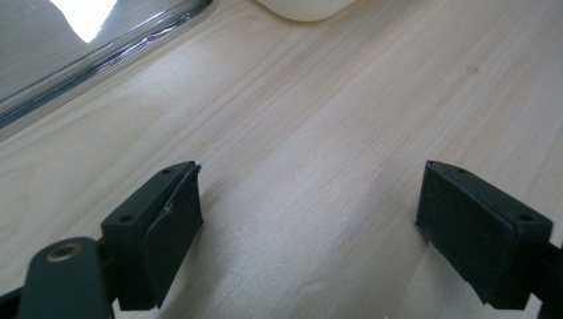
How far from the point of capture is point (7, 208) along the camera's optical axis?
106 millimetres

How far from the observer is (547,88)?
5.29 inches

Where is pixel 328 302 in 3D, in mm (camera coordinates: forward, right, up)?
(92, 15, -46)

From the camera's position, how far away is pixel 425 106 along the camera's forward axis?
129 mm

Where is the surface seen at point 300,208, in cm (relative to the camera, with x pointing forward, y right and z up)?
(10.7, 0.7, -1.8)

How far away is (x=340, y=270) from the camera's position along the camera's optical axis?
0.097 meters

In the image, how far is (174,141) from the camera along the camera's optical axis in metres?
0.120

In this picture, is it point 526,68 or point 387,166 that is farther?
point 526,68

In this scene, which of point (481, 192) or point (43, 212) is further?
point (43, 212)

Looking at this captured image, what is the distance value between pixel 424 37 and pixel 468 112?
0.163 ft

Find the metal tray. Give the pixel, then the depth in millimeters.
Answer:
(100,40), 147 millimeters

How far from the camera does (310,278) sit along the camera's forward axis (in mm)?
95

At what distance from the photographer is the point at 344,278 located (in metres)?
0.095

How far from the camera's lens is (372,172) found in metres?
0.114

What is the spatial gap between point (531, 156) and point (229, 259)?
12.7 centimetres

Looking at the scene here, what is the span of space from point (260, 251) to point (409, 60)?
116mm

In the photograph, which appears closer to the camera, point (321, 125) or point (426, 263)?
point (426, 263)

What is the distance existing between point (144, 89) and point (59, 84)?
0.040 meters
